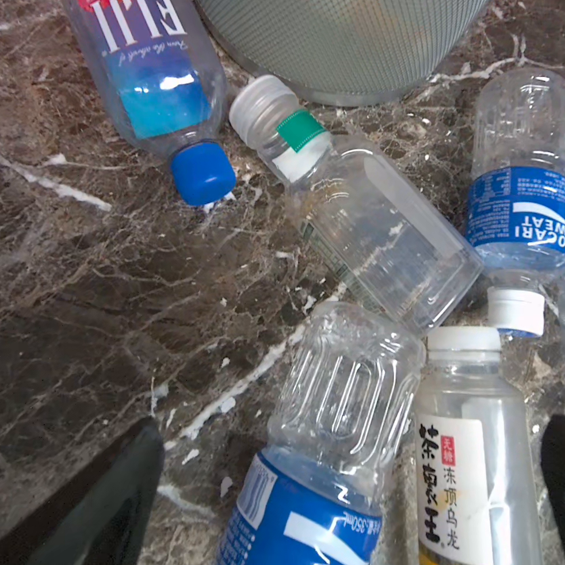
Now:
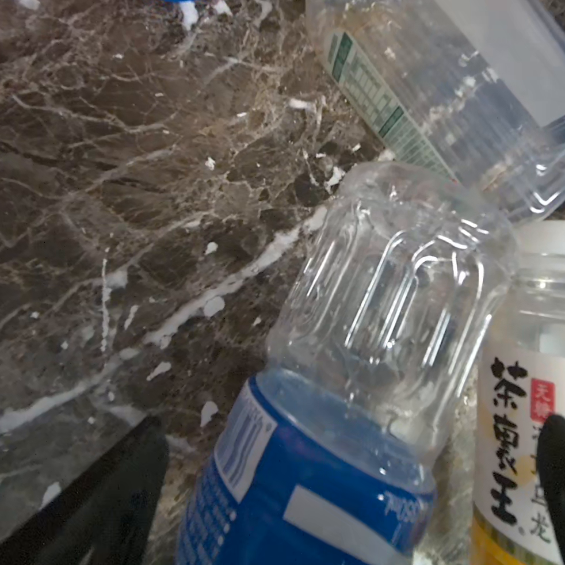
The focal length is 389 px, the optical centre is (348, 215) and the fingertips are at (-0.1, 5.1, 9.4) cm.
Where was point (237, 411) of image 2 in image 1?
[251, 473]
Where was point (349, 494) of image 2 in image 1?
[324, 515]
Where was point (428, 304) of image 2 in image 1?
[366, 393]
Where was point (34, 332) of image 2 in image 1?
[104, 435]
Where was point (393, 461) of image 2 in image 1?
[350, 495]
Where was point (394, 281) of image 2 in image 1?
[344, 380]
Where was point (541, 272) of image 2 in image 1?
[451, 361]
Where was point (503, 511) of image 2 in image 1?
[432, 534]
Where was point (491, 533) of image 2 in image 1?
[427, 555]
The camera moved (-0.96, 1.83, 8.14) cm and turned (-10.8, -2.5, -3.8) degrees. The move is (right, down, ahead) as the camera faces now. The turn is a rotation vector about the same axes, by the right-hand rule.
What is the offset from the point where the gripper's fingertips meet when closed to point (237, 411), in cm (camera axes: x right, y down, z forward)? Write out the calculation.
Same point in image 1: (251, 473)
Lens distortion: small, but non-square pixels can throw off triangulation
Estimated depth: about 11.2 cm
Right of the camera: about -3.2 cm
Down from the camera: about 5.3 cm
Offset = (right, down, depth) - fingertips = (-3.2, 5.3, 11.2) - (-0.1, 5.1, 9.4) = (-3.1, 0.2, 1.8) cm
Between the fingers? no
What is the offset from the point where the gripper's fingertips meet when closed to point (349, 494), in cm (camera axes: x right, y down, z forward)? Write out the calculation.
Same point in image 1: (324, 515)
Lens distortion: small, but non-square pixels can throw off triangulation
Estimated depth: about 9.0 cm
Right of the camera: about 0.0 cm
Down from the camera: about 6.0 cm
Offset = (right, down, depth) - fingertips = (0.0, 6.0, 9.0) - (-0.1, 5.1, 9.4) = (0.1, 0.9, -0.4) cm
Between the fingers? yes
